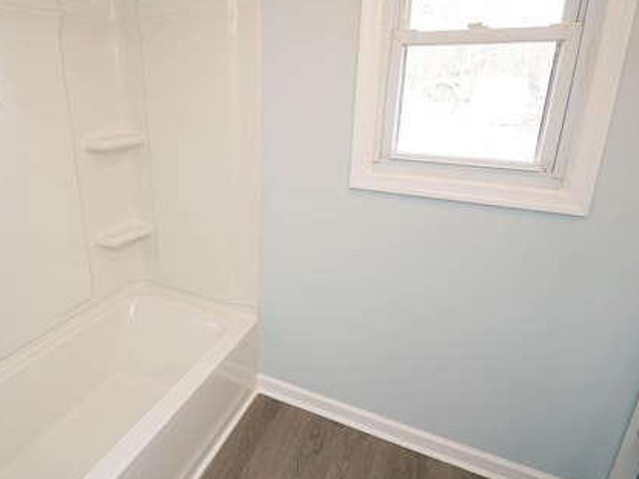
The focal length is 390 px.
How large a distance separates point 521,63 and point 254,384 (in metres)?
1.73

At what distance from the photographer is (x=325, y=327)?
1780 millimetres

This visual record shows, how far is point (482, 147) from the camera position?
1439 mm

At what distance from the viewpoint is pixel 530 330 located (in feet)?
4.96

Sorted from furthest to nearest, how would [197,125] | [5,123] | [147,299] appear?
[147,299] > [197,125] > [5,123]

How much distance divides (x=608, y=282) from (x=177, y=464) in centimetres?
153

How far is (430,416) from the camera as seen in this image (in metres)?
1.76

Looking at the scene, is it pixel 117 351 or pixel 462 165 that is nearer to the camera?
pixel 462 165

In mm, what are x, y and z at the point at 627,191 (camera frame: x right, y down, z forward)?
(852, -146, 1283)

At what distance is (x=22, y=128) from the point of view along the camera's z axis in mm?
1249

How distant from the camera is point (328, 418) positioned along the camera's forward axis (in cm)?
190

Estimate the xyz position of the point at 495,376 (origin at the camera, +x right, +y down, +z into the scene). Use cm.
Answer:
(61, 49, 161)

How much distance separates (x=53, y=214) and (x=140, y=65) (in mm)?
754

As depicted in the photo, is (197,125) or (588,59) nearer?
(588,59)

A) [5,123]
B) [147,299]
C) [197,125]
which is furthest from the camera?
[147,299]

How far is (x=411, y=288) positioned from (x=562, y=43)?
910 mm

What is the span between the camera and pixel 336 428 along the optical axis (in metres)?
1.85

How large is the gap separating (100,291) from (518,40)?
6.34 feet

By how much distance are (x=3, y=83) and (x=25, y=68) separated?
0.35 ft

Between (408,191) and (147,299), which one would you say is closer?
(408,191)

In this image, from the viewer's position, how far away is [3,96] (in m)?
1.16

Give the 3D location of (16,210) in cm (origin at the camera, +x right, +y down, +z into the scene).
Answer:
(-114, -11, 129)

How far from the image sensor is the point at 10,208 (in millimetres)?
1268
